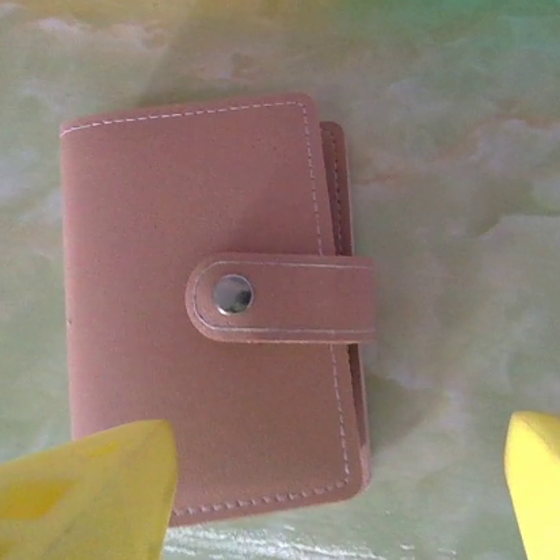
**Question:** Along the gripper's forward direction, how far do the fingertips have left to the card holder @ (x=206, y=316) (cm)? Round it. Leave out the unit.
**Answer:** 4

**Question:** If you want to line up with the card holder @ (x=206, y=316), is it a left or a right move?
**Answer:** left

